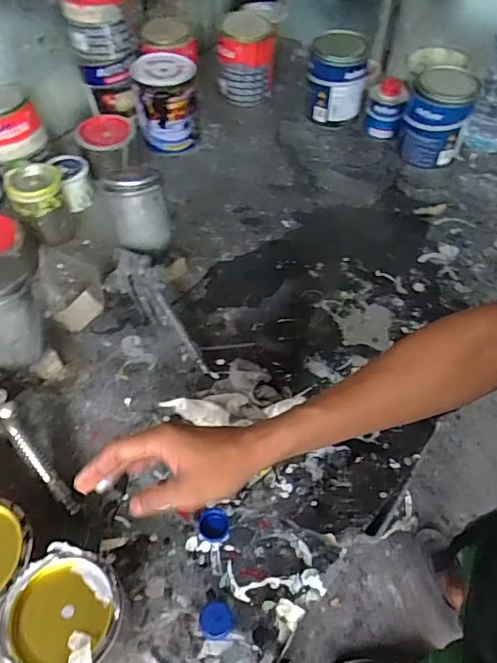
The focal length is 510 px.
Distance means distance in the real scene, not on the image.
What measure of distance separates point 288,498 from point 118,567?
0.189 metres

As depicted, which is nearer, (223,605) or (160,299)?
(223,605)

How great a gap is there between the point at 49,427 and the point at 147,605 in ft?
0.784

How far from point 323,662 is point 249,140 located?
1222 millimetres

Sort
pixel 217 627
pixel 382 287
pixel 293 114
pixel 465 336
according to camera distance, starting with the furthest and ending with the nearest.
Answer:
pixel 293 114 > pixel 382 287 > pixel 217 627 > pixel 465 336

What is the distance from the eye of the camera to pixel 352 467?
581 mm

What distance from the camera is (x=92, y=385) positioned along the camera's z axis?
657 millimetres

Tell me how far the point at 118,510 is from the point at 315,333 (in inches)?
13.15

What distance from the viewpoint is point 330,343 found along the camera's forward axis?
69.5 centimetres

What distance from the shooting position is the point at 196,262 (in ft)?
2.596

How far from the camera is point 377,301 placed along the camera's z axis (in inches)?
29.05

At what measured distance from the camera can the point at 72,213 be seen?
2.756 feet

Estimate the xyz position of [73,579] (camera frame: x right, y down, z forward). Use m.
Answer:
(-0.154, 0.219, 0.453)

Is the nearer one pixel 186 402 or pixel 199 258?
pixel 186 402

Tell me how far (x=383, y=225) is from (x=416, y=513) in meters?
0.959

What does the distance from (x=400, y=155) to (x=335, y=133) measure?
0.450 ft

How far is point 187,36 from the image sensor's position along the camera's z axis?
935 mm

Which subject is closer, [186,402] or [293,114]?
[186,402]

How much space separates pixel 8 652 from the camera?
1.354ft

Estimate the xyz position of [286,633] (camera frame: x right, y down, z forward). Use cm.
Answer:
(3.6, 28.6, 48.7)

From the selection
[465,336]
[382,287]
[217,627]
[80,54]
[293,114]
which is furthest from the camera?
[293,114]

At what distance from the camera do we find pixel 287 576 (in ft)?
1.685

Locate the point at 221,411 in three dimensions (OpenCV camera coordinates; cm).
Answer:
(-3.1, 9.3, 59.8)
